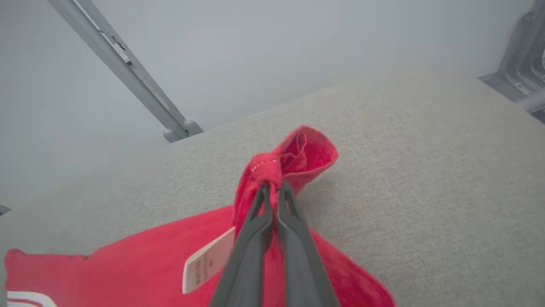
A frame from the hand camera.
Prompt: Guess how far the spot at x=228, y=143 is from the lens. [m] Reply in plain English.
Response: The estimated depth of the spot at x=228, y=143 from the camera is 0.302 m.

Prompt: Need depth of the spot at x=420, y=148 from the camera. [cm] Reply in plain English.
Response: The distance from the camera to the spot at x=420, y=148 is 19.7 cm.

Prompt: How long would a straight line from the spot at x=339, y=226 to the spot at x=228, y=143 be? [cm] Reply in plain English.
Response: The real-world distance between the spot at x=339, y=226 and the spot at x=228, y=143 is approximately 19.5 cm.

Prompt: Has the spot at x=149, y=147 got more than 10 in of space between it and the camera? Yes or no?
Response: Yes

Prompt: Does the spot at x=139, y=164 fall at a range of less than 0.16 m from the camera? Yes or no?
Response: No

